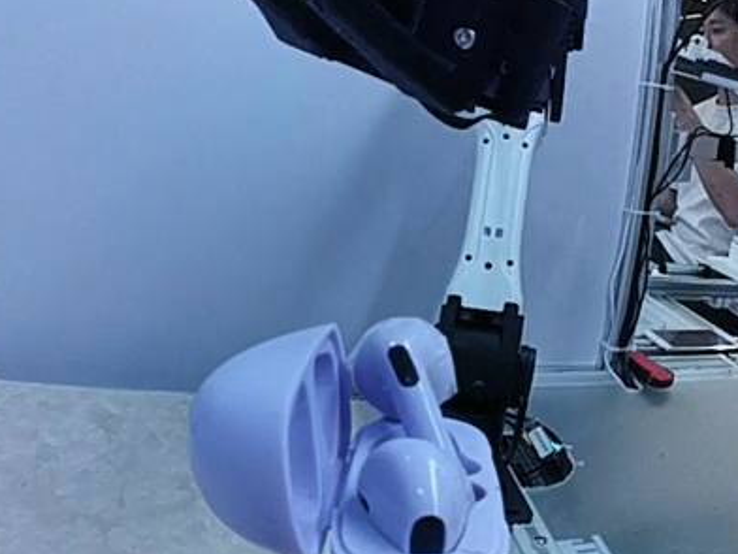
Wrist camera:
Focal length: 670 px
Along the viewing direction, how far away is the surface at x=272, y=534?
Looks like 3.0 in.
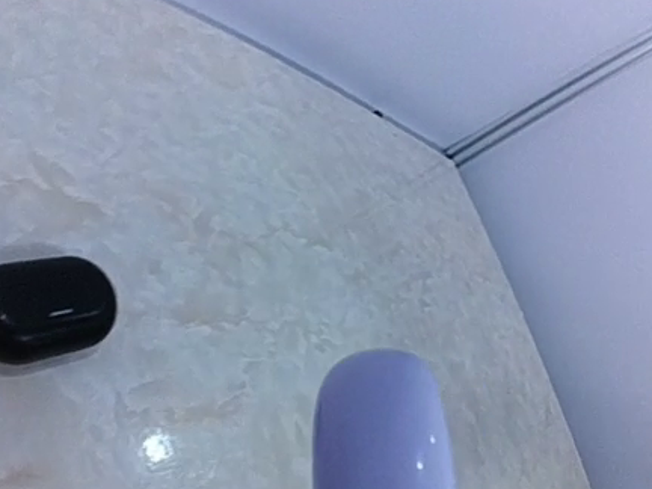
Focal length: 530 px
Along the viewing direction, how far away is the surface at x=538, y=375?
Looks like 26.2 in.
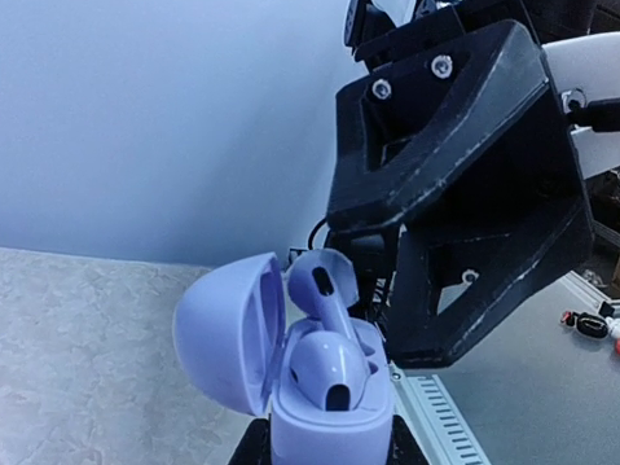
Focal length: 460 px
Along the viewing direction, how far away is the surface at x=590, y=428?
Looks like 16.2 in.
